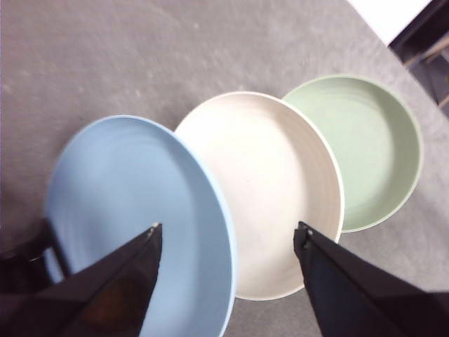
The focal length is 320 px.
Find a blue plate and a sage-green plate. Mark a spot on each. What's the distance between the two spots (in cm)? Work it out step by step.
Blue plate: pixel (125, 175), depth ≈ 27.2 cm
Sage-green plate: pixel (370, 130), depth ≈ 40.2 cm
Gap across the image ≈ 27.1 cm
Depth gap = 40.2 - 27.2 = 13.0 cm
Straight-line distance = √(gap across the image² + depth gap²) = √(27.1² + 13.0²) = 30.1 cm
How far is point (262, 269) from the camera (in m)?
0.31
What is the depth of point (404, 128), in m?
0.38
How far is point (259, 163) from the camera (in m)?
0.32
